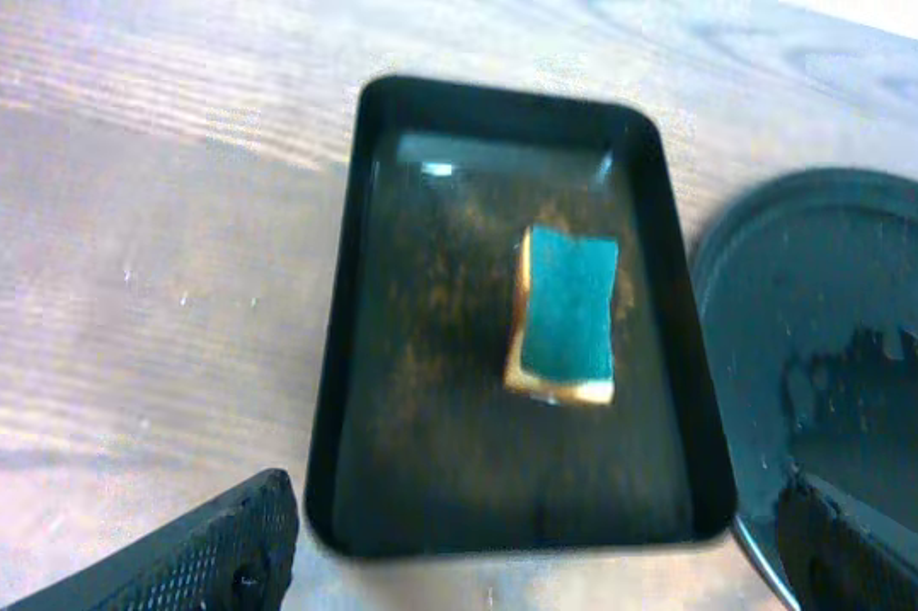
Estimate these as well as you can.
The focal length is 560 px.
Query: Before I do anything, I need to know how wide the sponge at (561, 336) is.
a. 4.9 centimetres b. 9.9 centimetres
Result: a. 4.9 centimetres
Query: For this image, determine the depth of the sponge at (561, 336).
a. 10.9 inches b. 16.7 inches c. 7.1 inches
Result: a. 10.9 inches
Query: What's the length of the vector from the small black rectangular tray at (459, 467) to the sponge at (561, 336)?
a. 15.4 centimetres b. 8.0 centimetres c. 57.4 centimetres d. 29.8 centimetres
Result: b. 8.0 centimetres
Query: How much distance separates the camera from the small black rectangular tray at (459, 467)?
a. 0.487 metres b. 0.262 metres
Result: b. 0.262 metres
